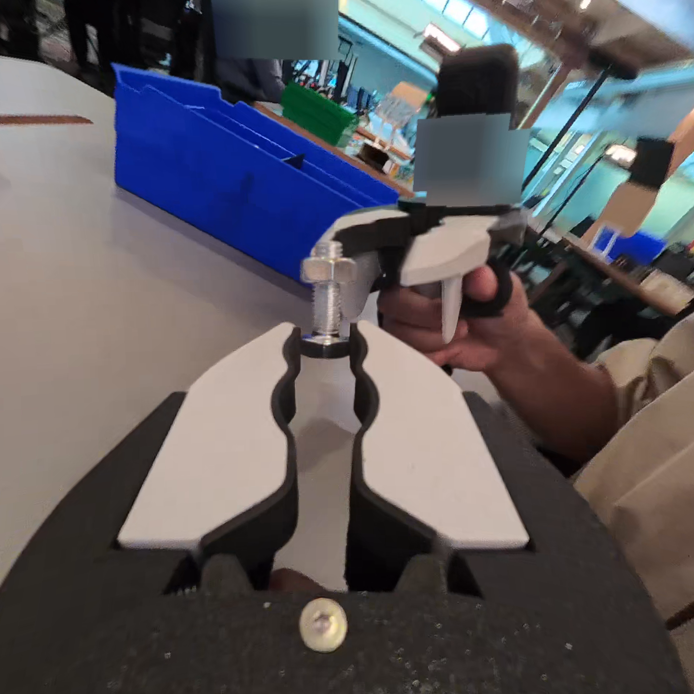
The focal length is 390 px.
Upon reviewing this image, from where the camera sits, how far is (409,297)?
0.25 metres

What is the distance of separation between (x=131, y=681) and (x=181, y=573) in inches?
0.62

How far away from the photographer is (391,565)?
7.3cm

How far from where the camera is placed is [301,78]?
3.41 m

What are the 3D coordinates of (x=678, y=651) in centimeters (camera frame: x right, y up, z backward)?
(19.1, -17.7, -23.3)

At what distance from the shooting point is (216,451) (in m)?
0.08

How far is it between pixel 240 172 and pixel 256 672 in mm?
381

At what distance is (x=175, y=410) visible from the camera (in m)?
0.09

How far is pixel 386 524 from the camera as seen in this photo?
0.07 metres

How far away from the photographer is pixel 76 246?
0.924 ft

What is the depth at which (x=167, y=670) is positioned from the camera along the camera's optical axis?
1.71 inches

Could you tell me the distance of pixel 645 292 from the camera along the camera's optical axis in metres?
1.80

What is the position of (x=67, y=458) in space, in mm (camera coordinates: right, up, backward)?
(-124, -49, -164)

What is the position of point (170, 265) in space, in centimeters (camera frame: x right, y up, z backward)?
(-15.1, 7.0, -32.4)
